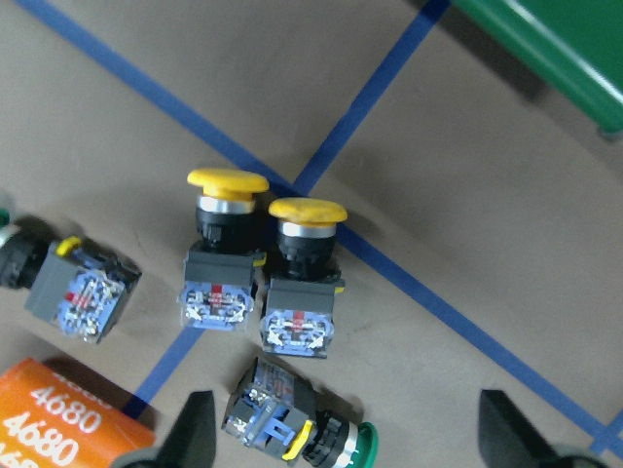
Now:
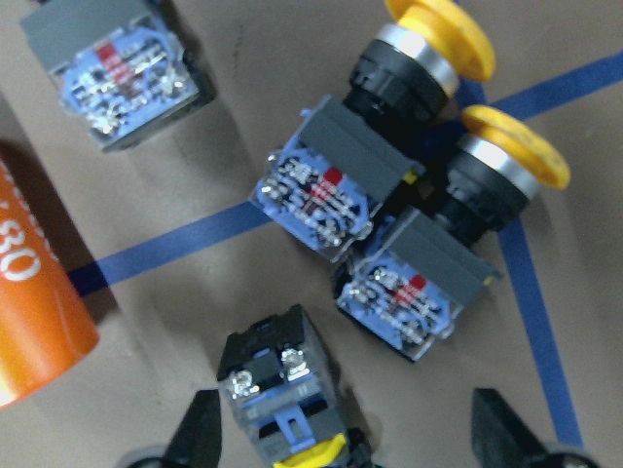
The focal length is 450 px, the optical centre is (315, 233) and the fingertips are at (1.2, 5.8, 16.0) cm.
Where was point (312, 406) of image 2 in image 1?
[281, 414]
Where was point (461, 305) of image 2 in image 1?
[329, 313]
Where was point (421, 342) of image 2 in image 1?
[323, 345]
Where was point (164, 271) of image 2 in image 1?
[172, 379]
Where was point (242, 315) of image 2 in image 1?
[229, 381]
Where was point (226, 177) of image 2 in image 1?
[174, 311]
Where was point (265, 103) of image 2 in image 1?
[170, 259]
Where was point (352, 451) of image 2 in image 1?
[325, 426]
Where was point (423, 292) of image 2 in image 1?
[305, 318]
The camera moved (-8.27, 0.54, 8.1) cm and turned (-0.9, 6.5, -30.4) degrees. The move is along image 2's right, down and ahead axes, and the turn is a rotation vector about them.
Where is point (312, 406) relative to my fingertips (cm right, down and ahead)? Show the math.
Same point in image 1: (281, 414)
Lens distortion: small
Without the rotation = (281, 414) rotated by (0.9, -6.5, 30.4) degrees = (144, 355)
Shift in x = 144 - 312 = -168 px
Pixels from centre = 144 - 315 = -171 px
Depth = (focal length · move right - pixels from centre · move ahead) / shift = (450 · (-8.27) - (-171) · 8.1) / (-168) = (-3721.5 - (-1385.1)) / (-168) = -2336.4 / (-168) = 13.9 cm
Right of the camera = (x - centre x) · depth / focal length = (312 - 315) · 13.9 / 450 = -0.1 cm
Down from the camera = (y - centre y) · depth / focal length = (406 - 233) · 13.9 / 450 = 5.3 cm
Offset = (right, down, depth) - fingertips = (-0.1, 5.3, 13.9) - (1.2, 5.8, 16.0) = (-1.3, -0.5, -2.1) cm
Would the fingertips close on that exact spot? yes
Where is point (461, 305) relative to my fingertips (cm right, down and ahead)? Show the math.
Same point in image 1: (329, 313)
Lens distortion: small
Without the rotation = (329, 313) rotated by (0.9, -6.5, 30.4) degrees = (239, 289)
Shift in x = 239 - 461 = -222 px
Pixels from centre = 239 - 315 = -76 px
Depth = (focal length · move right - pixels from centre · move ahead) / shift = (450 · (-8.27) - (-76) · 8.1) / (-222) = (-3721.5 - (-615.6)) / (-222) = -3105.9 / (-222) = 14.0 cm
Right of the camera = (x - centre x) · depth / focal length = (461 - 315) · 14.0 / 450 = 4.5 cm
Down from the camera = (y - centre y) · depth / focal length = (305 - 233) · 14.0 / 450 = 2.2 cm
Offset = (right, down, depth) - fingertips = (4.5, 2.2, 14.0) - (1.2, 5.8, 16.0) = (3.3, -3.6, -2.0) cm
Would the fingertips close on that exact spot? no
